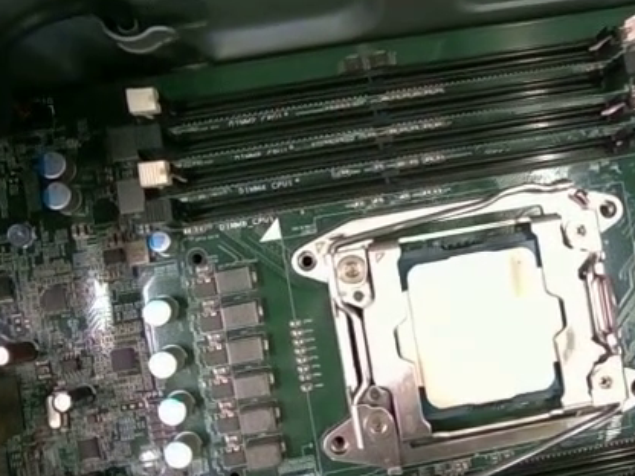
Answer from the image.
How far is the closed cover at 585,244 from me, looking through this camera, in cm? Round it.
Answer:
17 cm
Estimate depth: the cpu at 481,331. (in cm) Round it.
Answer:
17 cm
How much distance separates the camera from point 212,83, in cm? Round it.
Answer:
19 cm
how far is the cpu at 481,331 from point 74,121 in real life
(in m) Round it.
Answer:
0.14 m
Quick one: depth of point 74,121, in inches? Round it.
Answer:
7 in
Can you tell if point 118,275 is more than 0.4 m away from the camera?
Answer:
no
